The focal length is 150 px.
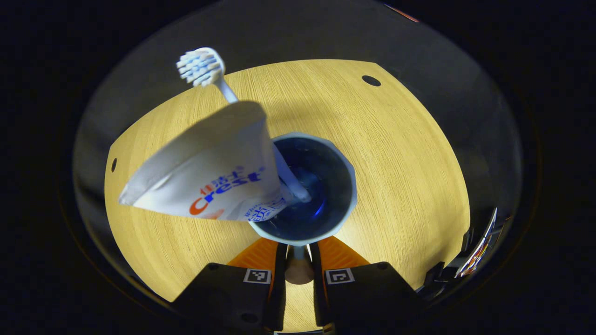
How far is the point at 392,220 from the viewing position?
0.666 feet

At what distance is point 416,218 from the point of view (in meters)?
0.201

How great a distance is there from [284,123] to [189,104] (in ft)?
0.802

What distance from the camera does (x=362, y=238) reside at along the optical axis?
197 millimetres

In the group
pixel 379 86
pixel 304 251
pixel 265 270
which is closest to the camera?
pixel 265 270

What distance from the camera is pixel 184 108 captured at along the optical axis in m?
0.244

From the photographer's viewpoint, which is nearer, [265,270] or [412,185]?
[265,270]

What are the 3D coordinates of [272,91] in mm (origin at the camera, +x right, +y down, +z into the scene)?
(-50, -180, 257)

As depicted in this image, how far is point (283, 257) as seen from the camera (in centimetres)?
8.2

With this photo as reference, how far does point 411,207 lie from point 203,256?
0.383 m

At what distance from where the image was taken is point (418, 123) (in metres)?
0.260

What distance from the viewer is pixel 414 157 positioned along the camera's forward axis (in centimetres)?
23.9

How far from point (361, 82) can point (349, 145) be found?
0.726 feet

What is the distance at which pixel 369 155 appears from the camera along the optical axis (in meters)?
0.231

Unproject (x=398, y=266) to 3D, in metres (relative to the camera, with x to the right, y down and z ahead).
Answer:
(0.191, 0.206, 0.174)

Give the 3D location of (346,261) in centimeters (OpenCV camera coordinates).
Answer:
(3.1, 6.6, 7.5)

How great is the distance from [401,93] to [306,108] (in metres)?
0.303

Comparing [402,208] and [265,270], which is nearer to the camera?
[265,270]

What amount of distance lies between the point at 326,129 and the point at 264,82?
18.4cm

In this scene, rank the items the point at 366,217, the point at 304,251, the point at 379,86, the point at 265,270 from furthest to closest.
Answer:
the point at 379,86 → the point at 366,217 → the point at 304,251 → the point at 265,270

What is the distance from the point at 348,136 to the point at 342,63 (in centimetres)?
27.4

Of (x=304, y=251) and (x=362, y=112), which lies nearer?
(x=304, y=251)

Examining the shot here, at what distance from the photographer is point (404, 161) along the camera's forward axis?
0.774ft
